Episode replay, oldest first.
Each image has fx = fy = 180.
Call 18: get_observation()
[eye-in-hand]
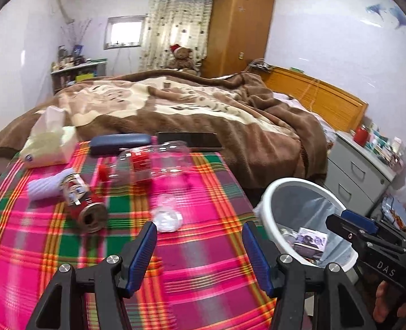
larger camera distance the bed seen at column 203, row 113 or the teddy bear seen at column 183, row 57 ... The teddy bear
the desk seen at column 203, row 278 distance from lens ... 6.7 inches
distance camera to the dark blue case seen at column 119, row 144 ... 13.3 inches
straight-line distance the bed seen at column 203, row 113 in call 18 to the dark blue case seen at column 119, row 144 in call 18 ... 16.9 inches
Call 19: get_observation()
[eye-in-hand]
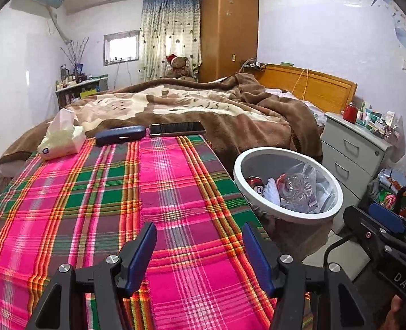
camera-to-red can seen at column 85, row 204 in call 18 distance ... 6.7 inches
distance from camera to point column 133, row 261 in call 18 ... 2.8 inches
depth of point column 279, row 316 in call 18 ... 1.5 inches
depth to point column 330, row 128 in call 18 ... 33.0 inches
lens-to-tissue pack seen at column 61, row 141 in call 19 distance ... 13.7 inches
